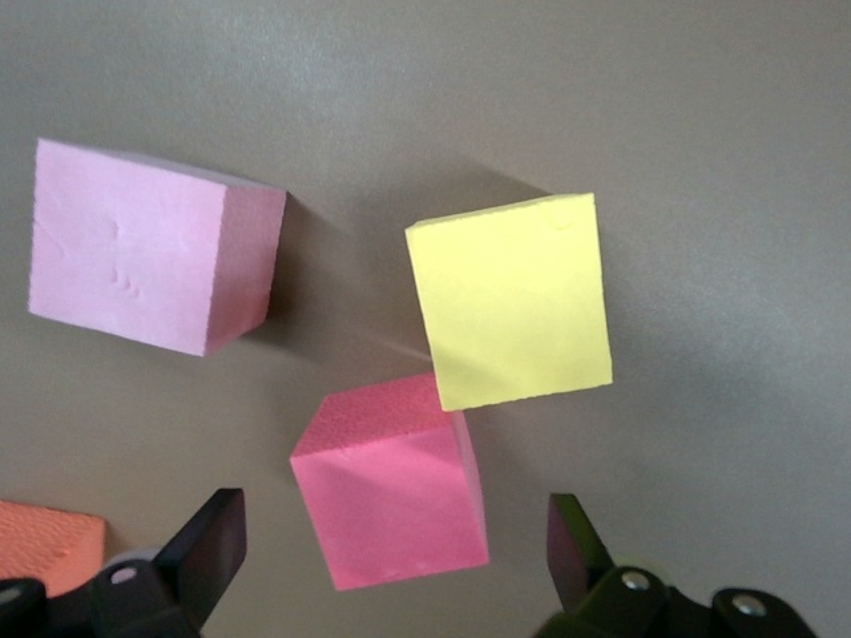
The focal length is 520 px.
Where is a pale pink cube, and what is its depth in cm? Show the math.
Pixel: (153, 249)
Edges: (130, 339), (163, 165)
Size in the image = sqrt((163 - 130)^2 + (339 - 165)^2) = 177 px
Physical size ≈ 6.0 cm
Depth = focal length * physical size / size in the image = 520 * 6.0 / 177 = 17.6 cm
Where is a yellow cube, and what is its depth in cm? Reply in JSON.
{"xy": [512, 301], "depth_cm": 16.8}
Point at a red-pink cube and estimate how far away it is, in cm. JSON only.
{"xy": [392, 499], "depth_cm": 18.8}
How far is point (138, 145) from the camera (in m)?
0.220
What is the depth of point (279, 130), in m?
0.216
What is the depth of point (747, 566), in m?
0.256
